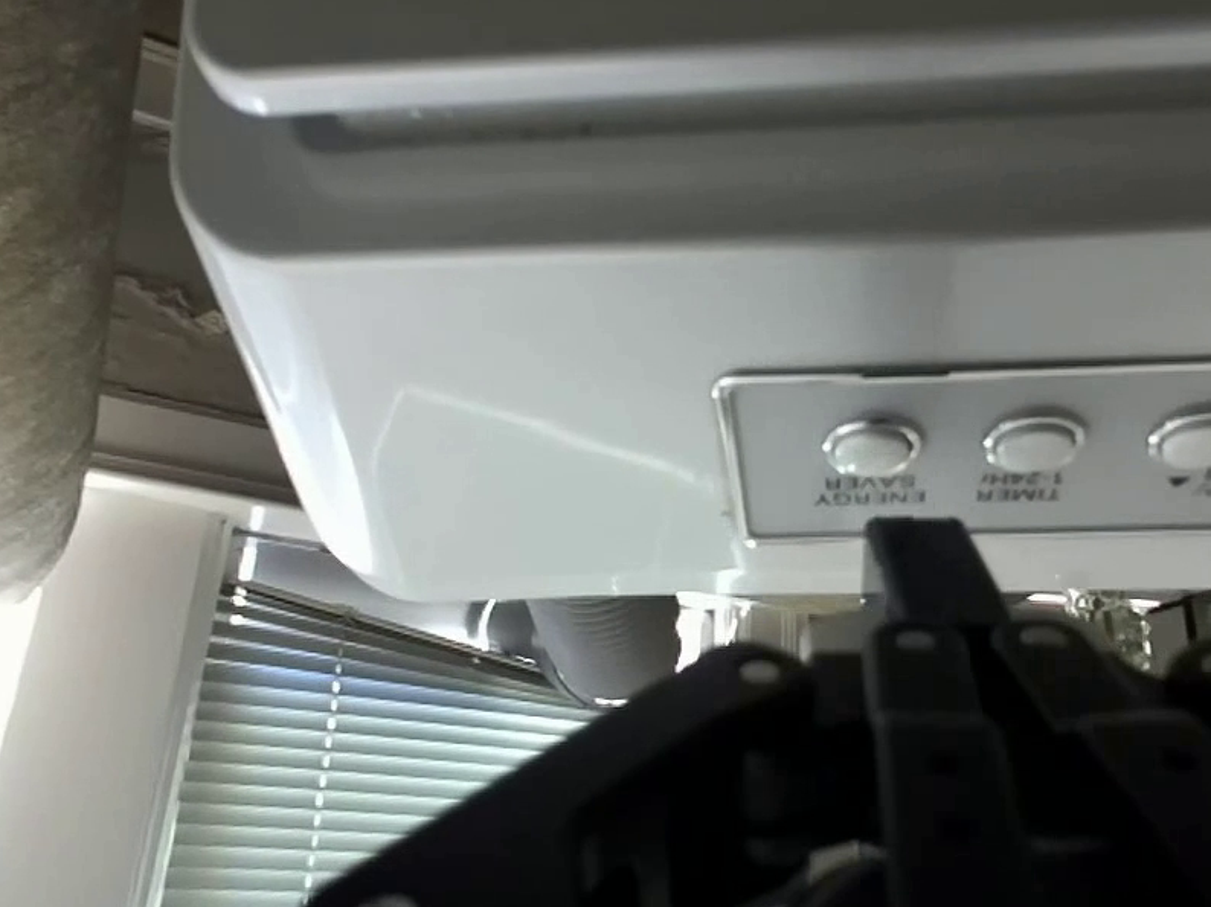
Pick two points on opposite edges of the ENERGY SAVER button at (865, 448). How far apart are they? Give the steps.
True span ≈ 1.6 cm
Endpoints: (822, 448), (918, 448)
Span in pixels = 918 - 822 = 96 px
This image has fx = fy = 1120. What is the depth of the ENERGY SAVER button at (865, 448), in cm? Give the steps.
Distance = focal length × true span / span in pixels = 1120 × 1.6 / 96 = 18.7 cm
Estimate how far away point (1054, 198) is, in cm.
14.7
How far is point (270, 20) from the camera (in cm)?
14.0
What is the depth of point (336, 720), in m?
1.126
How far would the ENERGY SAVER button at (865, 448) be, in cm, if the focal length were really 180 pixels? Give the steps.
Distance = focal length × true span / span in pixels = 180 × 1.6 / 96 = 3.0 cm
